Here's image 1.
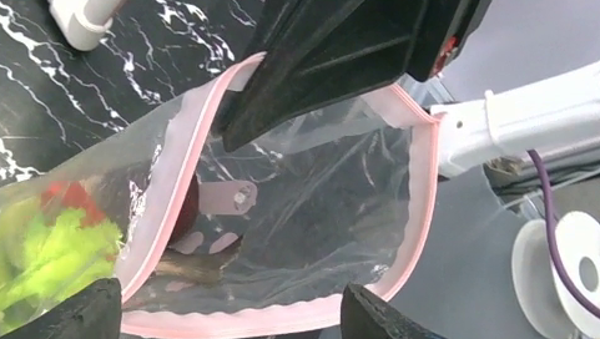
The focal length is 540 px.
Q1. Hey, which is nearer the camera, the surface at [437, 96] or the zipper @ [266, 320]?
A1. zipper @ [266, 320]

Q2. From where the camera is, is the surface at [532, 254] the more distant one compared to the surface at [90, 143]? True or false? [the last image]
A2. True

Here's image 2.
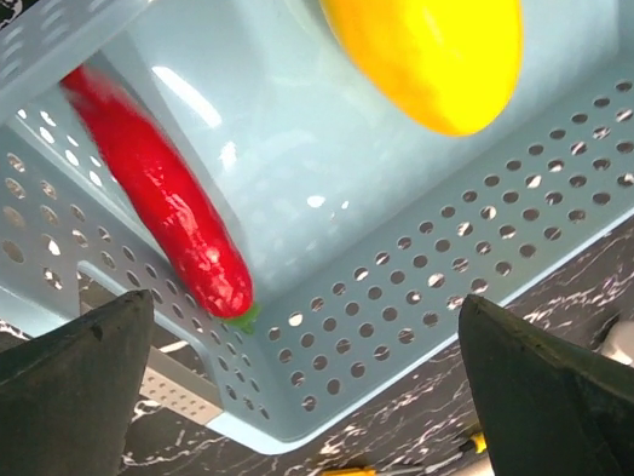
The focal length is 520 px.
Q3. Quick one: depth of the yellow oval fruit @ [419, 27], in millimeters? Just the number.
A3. 185

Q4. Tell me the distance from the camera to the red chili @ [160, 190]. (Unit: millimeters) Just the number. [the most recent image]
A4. 200

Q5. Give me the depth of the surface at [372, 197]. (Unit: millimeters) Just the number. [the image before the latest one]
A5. 287

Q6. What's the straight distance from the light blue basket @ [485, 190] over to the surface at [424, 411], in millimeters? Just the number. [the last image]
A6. 284

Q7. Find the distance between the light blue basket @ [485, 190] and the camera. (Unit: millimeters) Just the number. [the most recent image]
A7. 291

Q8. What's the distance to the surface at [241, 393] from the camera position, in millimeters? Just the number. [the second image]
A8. 237

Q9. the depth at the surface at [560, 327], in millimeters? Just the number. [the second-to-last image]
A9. 888

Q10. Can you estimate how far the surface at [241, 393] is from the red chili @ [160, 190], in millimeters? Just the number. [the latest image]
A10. 100

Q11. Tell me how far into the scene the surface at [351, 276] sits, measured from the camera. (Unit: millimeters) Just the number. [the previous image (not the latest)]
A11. 258

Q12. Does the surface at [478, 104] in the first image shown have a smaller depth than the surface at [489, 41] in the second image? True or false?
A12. False

